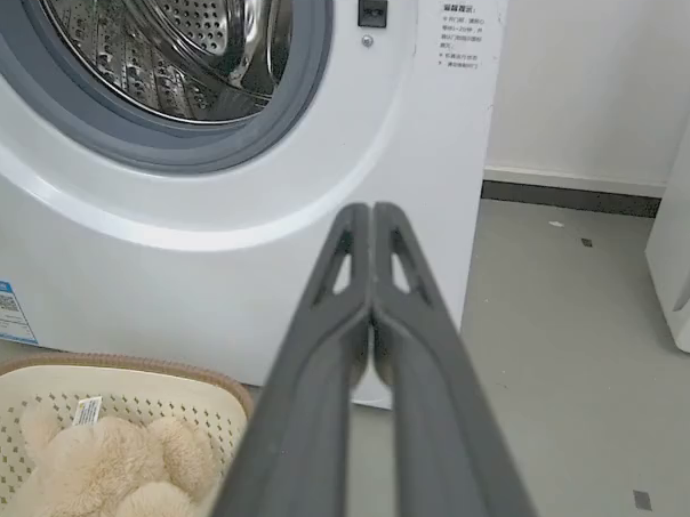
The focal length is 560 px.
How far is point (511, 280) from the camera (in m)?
0.886
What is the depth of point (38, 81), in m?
0.526
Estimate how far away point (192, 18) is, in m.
0.855
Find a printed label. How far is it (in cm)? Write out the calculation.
Location: (462, 23)
Edge pixels: (457, 67), (464, 3)
Apparent span = sqrt((464 - 457)^2 + (67 - 3)^2) = 64 px
Physical span: about 4.6 cm
Depth = focal length * physical span / apparent span = 560 * 4.6 / 64 = 40.2 cm
